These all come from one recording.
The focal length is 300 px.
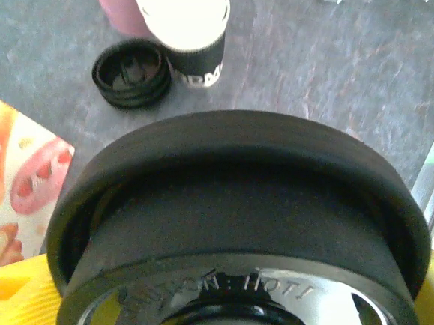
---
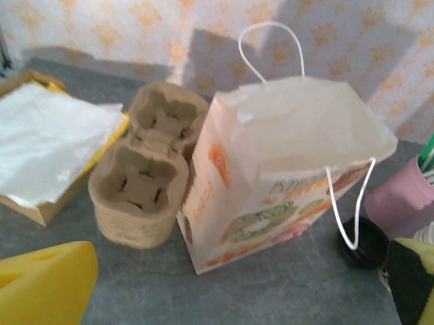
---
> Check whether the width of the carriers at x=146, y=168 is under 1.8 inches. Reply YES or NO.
NO
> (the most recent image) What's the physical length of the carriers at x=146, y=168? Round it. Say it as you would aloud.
nine inches
